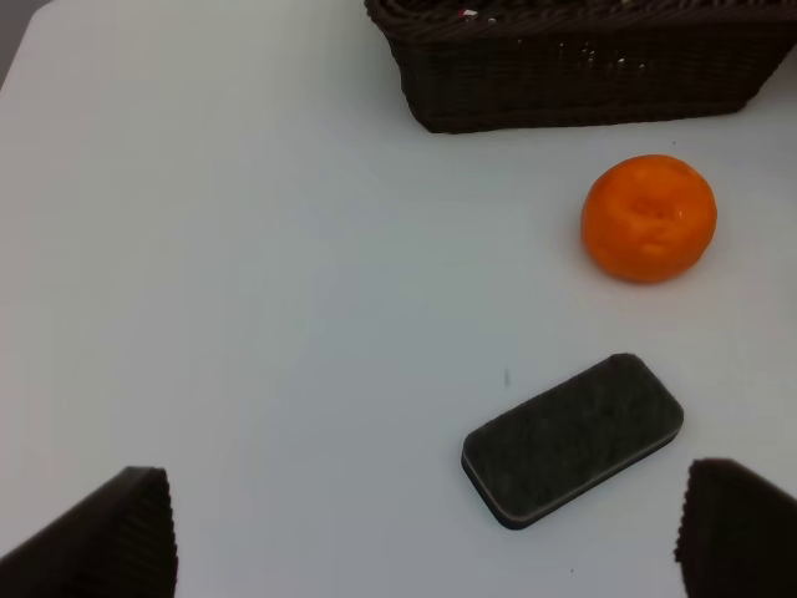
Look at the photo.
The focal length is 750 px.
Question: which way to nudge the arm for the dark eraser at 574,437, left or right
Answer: right

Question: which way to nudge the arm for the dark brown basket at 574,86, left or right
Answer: right

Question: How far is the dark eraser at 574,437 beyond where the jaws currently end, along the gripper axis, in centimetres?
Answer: 21.9 cm

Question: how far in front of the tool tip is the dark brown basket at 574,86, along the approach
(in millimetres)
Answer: 401 mm

